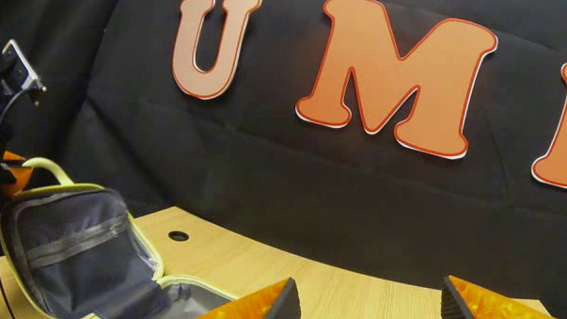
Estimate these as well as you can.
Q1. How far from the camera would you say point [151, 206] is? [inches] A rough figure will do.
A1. The distance between the lens and point [151, 206] is 37 inches.

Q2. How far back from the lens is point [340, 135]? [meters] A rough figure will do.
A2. The distance between the lens and point [340, 135] is 0.63 meters.

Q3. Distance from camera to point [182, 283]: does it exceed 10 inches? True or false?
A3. True

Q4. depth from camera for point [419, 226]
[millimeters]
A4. From the viewpoint of this photo, point [419, 226] is 603 millimeters away.

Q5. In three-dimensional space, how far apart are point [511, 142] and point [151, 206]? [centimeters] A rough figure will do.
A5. Between point [511, 142] and point [151, 206], the distance is 104 centimeters.

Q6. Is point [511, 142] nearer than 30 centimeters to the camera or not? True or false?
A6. False

